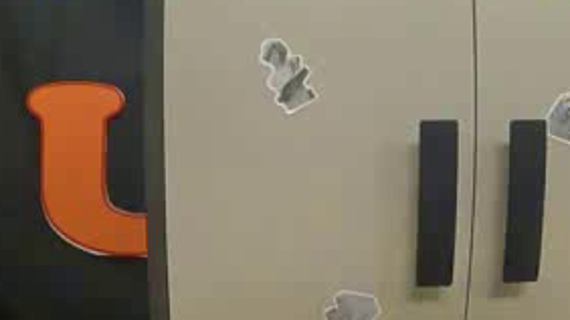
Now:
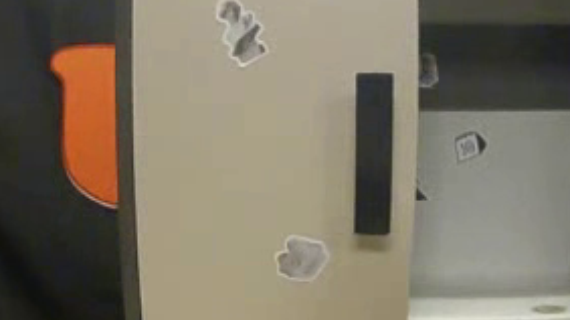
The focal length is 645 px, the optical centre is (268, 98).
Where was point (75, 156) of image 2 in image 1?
[57, 203]
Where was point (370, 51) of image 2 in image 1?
[423, 97]
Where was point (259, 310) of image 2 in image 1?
out of view
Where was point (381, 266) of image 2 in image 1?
out of view
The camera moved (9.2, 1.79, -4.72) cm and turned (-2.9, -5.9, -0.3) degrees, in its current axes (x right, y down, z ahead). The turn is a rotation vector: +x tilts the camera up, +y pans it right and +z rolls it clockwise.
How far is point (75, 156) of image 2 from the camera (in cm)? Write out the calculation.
Same point in image 1: (57, 203)
Lens distortion: too large to triangulate
Depth ≈ 105.2 cm
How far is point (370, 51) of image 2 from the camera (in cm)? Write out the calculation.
Same point in image 1: (423, 97)
Lens distortion: too large to triangulate
Depth ≈ 53.9 cm
